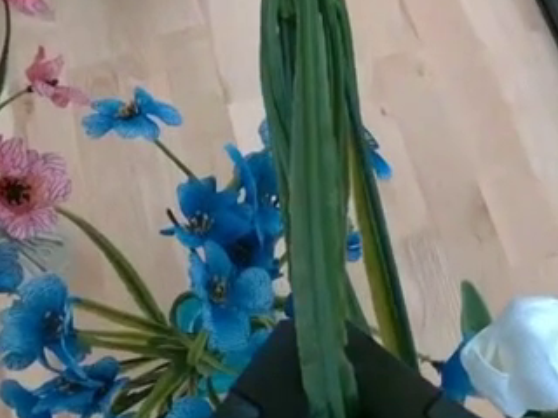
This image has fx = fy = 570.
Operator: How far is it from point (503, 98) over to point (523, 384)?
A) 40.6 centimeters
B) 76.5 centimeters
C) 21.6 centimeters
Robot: A) 40.6 centimeters
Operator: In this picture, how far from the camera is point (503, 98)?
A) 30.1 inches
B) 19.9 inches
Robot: B) 19.9 inches
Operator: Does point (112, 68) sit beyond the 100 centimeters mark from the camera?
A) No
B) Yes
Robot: A) No
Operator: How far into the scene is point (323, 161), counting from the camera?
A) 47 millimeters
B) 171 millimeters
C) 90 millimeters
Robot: C) 90 millimeters
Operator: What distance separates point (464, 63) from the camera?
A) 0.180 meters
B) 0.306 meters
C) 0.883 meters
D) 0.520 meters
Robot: D) 0.520 meters
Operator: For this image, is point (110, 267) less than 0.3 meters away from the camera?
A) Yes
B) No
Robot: B) No
